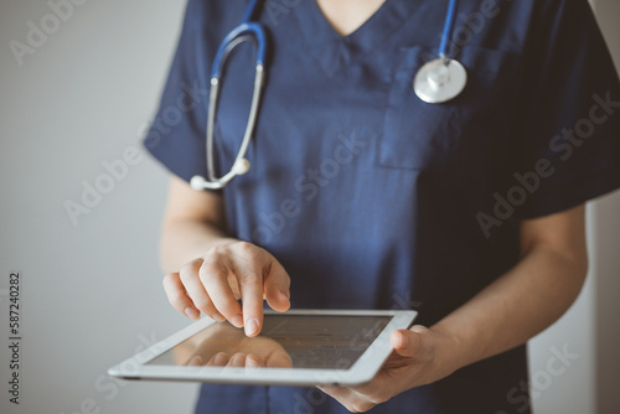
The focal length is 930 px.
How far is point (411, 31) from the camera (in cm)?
86.6
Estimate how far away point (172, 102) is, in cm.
96.6
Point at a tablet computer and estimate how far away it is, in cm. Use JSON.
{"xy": [274, 350], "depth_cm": 69.2}
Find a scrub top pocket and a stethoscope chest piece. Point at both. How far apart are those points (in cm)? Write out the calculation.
Scrub top pocket: at (453, 119), depth ≈ 81.9 cm
Stethoscope chest piece: at (440, 81), depth ≈ 81.9 cm
Difference across the image ≈ 3.6 cm
Depth difference = 81.9 - 81.9 = 0.0 cm
Distance = √(difference across the image² + depth difference²) = √(3.6² + 0.0²) = 3.6 cm
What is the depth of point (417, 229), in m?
0.823
